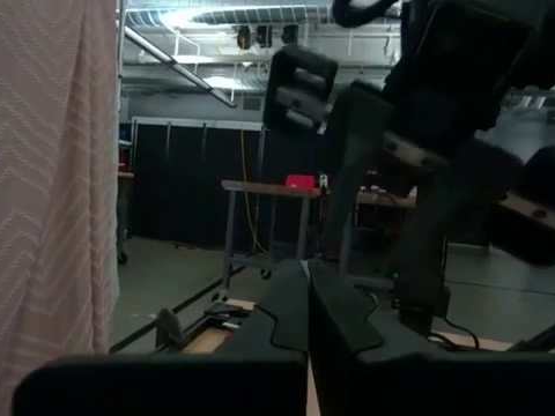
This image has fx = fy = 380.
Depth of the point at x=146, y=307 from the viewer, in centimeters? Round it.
276 centimeters.
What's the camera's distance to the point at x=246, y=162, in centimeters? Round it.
488 centimeters.
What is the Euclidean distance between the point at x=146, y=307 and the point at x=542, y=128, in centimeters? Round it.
566 centimeters.
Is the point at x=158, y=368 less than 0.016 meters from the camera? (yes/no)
No.
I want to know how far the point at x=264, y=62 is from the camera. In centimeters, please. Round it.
492 centimeters.
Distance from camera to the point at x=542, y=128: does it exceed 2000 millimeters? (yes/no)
Yes.
